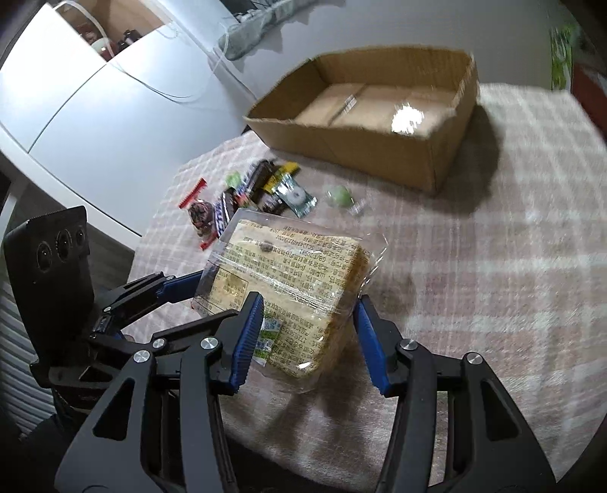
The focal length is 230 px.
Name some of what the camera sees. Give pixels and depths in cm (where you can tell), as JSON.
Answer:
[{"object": "empty cardboard box", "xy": [379, 113], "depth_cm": 23.8}, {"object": "clear-wrapped bread loaf", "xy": [288, 288]}, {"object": "green wrapped candy", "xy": [339, 197], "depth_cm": 21.2}]

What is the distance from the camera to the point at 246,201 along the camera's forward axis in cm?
24.5

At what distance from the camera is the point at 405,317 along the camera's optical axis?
13.6cm

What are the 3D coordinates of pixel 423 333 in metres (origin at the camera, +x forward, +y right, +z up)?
(0.125, 0.074, -0.058)

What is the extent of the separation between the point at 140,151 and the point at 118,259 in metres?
0.271

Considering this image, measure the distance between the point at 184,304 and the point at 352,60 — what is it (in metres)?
0.399

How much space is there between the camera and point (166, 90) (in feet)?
1.575

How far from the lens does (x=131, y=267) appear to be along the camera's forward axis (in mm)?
450

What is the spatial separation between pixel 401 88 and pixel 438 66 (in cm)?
6.9

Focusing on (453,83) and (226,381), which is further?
(453,83)

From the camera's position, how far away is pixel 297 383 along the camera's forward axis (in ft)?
0.344

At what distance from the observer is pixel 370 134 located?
5.74 inches

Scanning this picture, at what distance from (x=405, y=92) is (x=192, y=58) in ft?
2.309

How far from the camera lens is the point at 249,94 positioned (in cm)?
72.9

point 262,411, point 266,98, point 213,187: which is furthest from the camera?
point 213,187

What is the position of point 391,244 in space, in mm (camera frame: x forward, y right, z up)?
(167, 65, -3)

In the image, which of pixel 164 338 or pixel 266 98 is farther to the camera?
pixel 266 98

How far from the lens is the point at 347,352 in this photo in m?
0.144
